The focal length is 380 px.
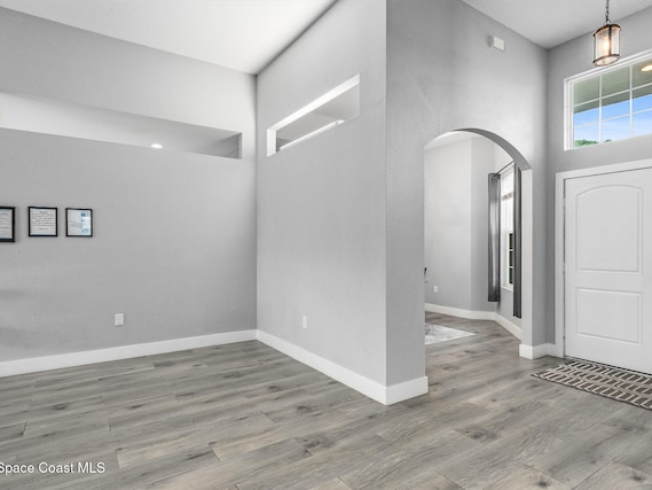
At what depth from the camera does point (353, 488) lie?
78.0 inches

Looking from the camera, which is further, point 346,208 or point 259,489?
point 346,208

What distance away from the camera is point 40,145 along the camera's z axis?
377 centimetres

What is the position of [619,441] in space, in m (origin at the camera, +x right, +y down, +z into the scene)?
(1.89, 1.26, 2.49)

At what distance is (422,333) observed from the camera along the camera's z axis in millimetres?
3275

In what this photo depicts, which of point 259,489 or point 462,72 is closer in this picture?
point 259,489

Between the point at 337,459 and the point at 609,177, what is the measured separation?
12.5 feet

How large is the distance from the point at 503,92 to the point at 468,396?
3.03 metres

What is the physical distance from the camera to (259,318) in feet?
16.7

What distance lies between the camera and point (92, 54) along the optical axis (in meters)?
4.07

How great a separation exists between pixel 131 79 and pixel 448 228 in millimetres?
5654

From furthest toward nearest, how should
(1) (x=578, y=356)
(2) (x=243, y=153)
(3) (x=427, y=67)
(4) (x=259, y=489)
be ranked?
(2) (x=243, y=153), (1) (x=578, y=356), (3) (x=427, y=67), (4) (x=259, y=489)

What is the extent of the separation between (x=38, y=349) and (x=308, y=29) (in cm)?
435

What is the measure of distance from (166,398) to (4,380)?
5.73 ft

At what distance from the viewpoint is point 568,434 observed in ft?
8.44

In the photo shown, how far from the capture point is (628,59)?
3.82 m

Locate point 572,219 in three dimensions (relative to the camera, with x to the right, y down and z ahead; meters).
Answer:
(2.70, -0.28, 4.22)

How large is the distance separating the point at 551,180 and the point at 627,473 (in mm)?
3140

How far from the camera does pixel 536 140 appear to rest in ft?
14.3

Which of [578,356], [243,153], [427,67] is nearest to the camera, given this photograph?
[427,67]

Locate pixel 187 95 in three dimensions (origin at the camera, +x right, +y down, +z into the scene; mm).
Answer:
(-1716, -1840, 4632)

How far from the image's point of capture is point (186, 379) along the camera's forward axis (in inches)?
141

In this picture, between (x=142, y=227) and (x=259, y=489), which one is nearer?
(x=259, y=489)
